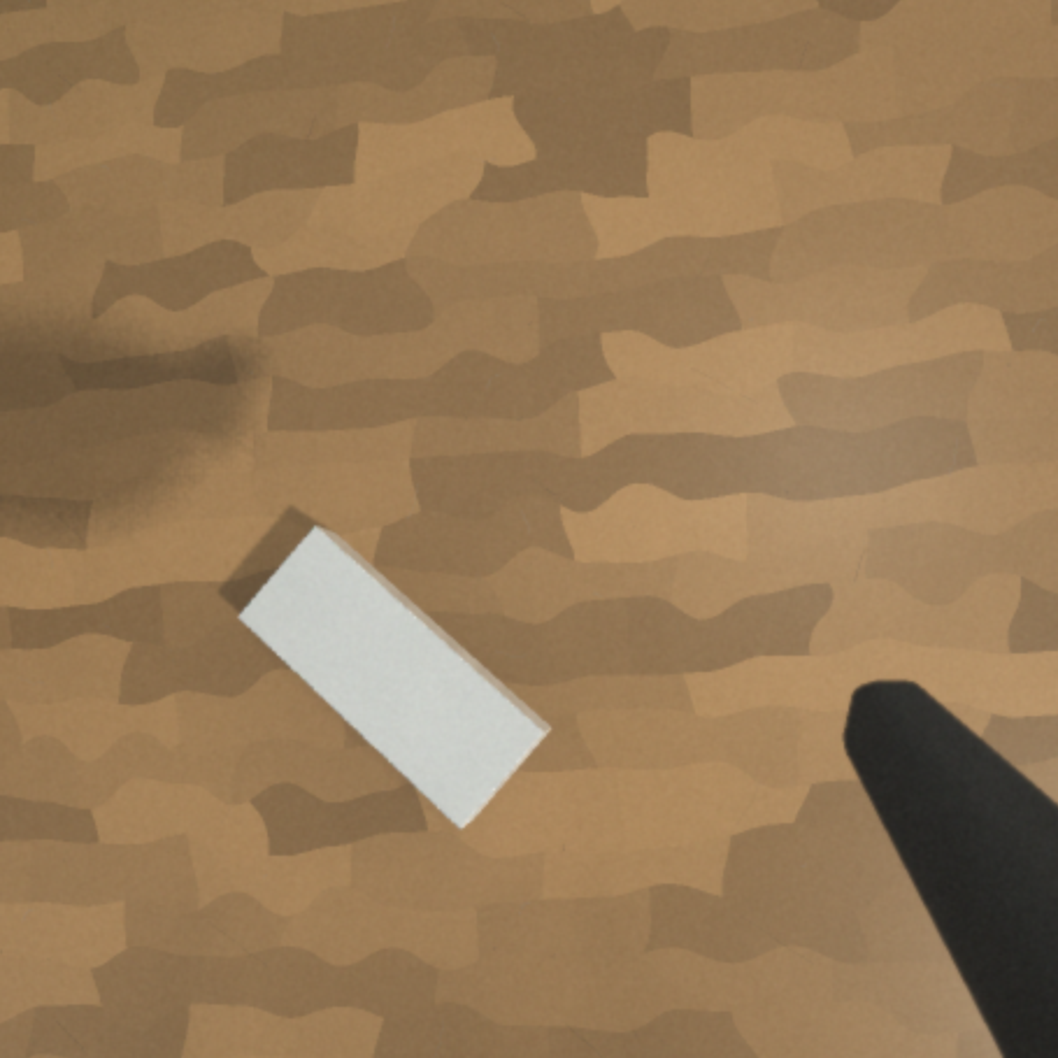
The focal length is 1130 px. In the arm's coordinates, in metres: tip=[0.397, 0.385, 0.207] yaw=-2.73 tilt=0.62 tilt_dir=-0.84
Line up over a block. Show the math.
Block: at (394, 675)
Where the gripper would land if lowered straight down: (583, 681)
Error right in the image ≈ -0.052 m
Error up in the image ≈ 0.000 m
Image right, in the arm's axes = (cos(yaw), sin(yaw)) = (cos(-2.73), sin(-2.73)) = (-0.916, -0.400)
Image up, in the arm's axes = (-sin(yaw), cos(yaw)) = (0.400, -0.916)
Move = error right × image right + error up × image up = -0.052 × (-0.916, -0.400) + 0.000 × (0.400, -0.916) = (0.048, 0.021) m
Target = tip + move = (0.397, 0.385) + (0.048, 0.021) = (0.445, 0.406) m
Length of the move = √(0.048² + 0.021²) = 0.052 m
Lined up already (within 0.02 m)? 0.052 ≥ 0.02, so no
